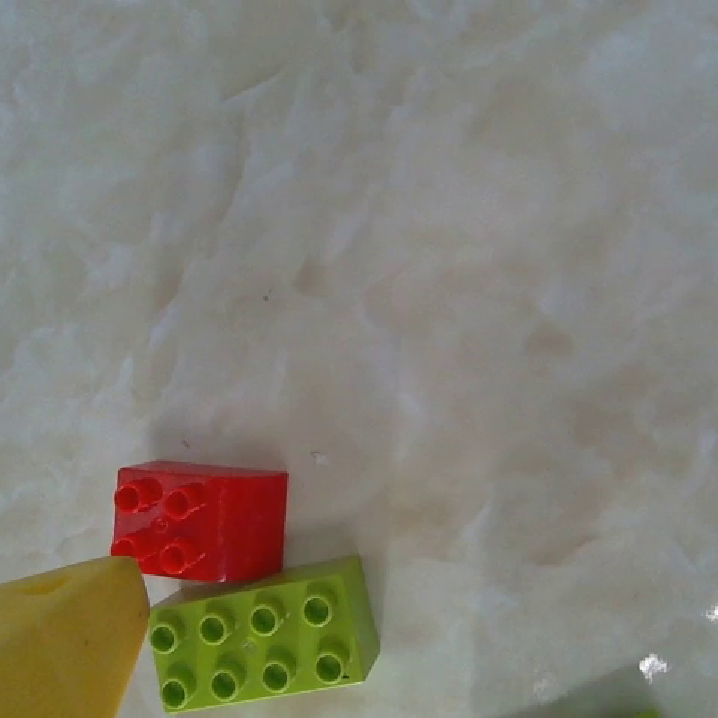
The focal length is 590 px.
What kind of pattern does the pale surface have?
Cloudy, marble-like pattern

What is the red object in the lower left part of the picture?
A toy building brick

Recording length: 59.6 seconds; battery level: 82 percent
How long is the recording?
The recording is 59.6 seconds long.

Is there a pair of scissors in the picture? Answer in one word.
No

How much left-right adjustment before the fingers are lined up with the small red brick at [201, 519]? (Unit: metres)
left by 0.069

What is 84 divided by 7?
84 divided by 7 is 12.

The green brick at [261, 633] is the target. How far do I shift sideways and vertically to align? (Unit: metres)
left by 0.049 and down by 0.068

